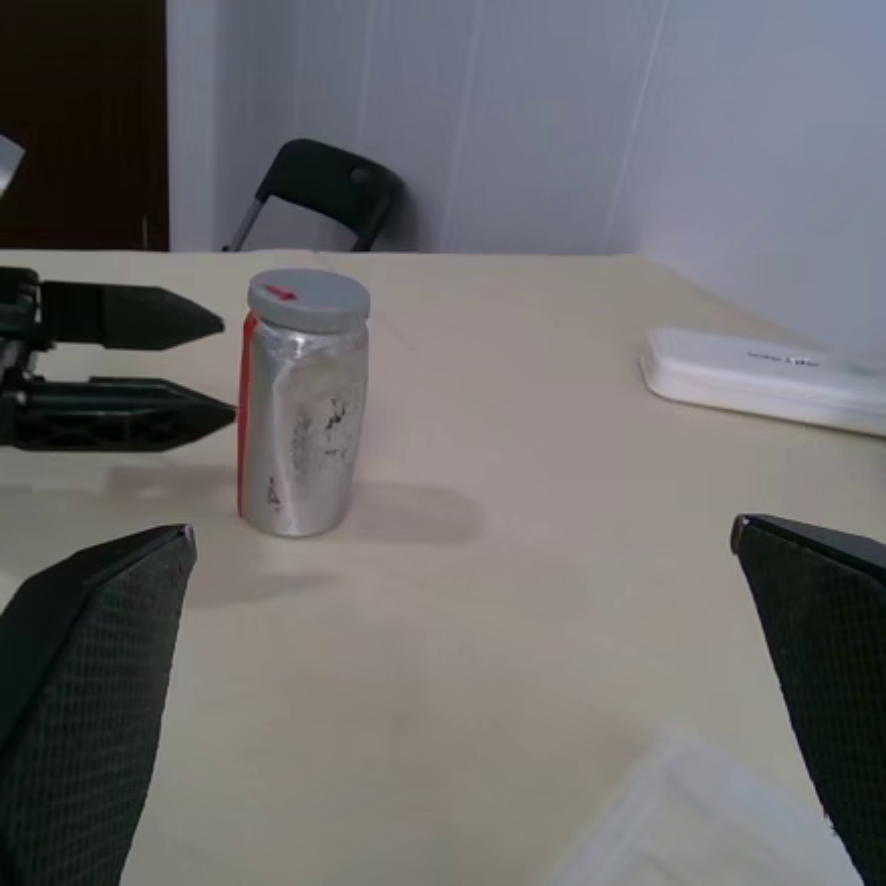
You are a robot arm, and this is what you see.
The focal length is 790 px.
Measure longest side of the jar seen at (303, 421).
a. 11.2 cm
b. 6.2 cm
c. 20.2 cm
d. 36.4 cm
a.
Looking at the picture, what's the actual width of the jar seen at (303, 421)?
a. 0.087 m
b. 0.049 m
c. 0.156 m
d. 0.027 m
b.
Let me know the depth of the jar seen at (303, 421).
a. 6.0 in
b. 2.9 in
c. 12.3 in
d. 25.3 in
c.
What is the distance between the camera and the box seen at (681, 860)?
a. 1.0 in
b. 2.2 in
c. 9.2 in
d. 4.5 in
c.
